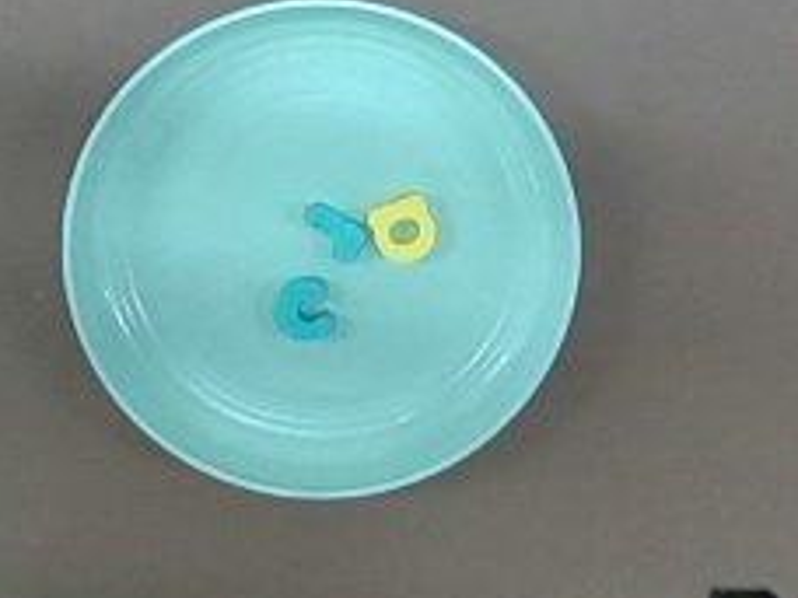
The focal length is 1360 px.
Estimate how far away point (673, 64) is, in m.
0.54
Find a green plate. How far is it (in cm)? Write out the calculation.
Location: (295, 106)
Endpoints: (64, 250), (579, 250)
Size in pixels = 579 − 64 = 515 px
True size ≈ 19.7 cm
Distance from the camera = focal length × true size / size in pixels = 1360 × 19.7 / 515 = 52.0 cm
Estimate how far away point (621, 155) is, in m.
0.54
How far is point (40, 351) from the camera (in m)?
0.55
